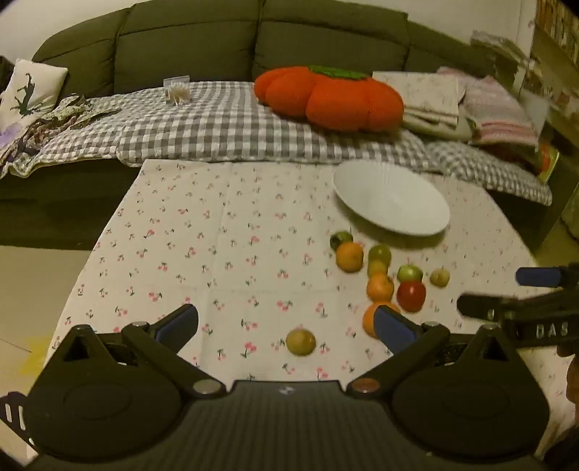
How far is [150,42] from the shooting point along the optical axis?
2.374 ft

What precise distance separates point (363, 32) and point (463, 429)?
53.32 inches

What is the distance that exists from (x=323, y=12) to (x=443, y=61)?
65.5 cm

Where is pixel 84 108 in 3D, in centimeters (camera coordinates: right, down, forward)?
(-54.8, -36.7, 51.1)

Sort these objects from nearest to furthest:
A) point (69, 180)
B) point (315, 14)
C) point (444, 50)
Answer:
point (69, 180) < point (315, 14) < point (444, 50)

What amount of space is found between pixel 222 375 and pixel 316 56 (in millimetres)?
1148

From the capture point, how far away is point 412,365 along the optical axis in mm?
68

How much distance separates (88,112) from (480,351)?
79.5 cm

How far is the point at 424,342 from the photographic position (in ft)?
0.261

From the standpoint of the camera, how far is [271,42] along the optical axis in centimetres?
87.6

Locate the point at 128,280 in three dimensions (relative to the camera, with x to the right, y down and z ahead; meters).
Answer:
(-0.194, 0.045, 0.290)

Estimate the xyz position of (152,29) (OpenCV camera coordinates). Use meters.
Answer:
(-0.521, -0.835, 0.709)

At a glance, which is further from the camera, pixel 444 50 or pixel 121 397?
pixel 444 50

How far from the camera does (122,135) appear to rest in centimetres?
44.7

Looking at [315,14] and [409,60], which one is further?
[409,60]

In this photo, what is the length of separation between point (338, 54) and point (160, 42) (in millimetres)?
736

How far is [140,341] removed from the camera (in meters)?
0.078

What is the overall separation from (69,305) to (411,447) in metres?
0.325

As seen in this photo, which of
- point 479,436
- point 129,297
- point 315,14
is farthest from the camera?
point 315,14

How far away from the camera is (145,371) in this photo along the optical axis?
0.060 m

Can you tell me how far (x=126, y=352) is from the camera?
0.080m

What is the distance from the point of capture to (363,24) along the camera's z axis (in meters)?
0.885

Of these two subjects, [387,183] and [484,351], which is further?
[387,183]
